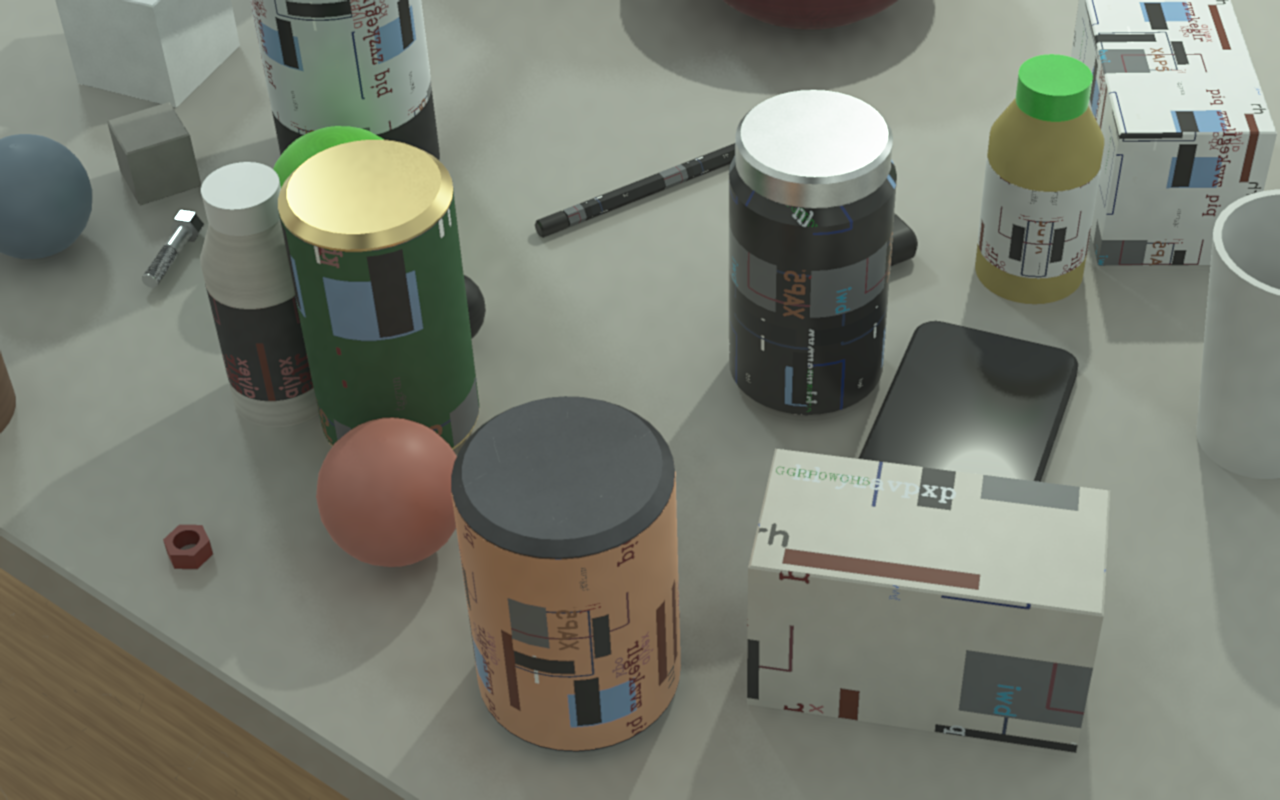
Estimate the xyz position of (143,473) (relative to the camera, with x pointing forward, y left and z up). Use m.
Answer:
(0.804, 0.203, -0.030)

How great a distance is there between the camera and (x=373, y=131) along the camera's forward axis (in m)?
0.901

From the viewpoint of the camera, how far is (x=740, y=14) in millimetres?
1039

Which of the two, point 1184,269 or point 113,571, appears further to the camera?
point 1184,269

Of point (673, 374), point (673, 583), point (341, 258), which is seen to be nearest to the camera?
point (673, 583)

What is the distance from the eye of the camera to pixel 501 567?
0.633 meters

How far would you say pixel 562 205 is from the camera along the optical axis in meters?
0.925

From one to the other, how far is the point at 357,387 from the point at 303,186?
8.2 cm

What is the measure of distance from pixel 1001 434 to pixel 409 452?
0.240m

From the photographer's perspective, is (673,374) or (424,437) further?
(673,374)

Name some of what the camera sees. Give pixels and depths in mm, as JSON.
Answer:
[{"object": "box", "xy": [927, 598], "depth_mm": 649}]

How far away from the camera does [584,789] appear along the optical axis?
26.95 inches

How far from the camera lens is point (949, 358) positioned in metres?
0.827

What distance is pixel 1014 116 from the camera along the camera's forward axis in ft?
2.683

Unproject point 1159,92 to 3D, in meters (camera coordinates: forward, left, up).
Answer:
(0.851, -0.225, 0.133)

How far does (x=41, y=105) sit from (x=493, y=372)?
12.54 inches

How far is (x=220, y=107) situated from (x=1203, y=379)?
50.4 cm

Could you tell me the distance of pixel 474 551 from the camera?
2.098 ft
